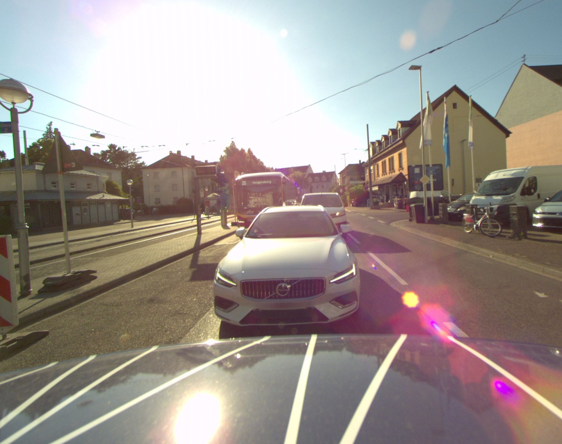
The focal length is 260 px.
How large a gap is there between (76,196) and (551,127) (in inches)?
2053

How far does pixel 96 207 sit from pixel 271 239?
105 ft

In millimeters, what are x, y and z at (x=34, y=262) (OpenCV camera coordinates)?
(-7904, 1256, 9928)

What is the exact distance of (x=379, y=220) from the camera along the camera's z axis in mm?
18106

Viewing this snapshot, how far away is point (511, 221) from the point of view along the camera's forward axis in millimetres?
7428

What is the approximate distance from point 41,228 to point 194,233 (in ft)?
56.6

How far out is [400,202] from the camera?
1071 inches

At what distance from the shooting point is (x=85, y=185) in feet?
105

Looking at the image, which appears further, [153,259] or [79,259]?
[79,259]

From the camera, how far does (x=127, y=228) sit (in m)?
23.2

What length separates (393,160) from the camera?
32.1 metres

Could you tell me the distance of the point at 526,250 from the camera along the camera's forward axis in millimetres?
6485

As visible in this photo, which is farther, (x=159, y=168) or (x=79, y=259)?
(x=159, y=168)

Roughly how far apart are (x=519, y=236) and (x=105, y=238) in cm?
2006

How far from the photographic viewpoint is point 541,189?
9.35m

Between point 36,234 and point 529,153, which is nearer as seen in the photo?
point 36,234

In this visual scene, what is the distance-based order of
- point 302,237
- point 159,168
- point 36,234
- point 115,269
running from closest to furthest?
point 302,237, point 115,269, point 36,234, point 159,168

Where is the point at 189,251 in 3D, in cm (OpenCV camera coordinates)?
(-297, 96, 949)

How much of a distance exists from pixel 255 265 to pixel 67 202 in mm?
31307

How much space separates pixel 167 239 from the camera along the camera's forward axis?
14666mm

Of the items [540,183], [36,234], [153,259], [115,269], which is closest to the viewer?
[115,269]

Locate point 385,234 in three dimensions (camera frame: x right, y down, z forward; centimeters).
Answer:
(483, 56, 1163)

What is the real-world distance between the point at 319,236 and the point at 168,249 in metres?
7.16
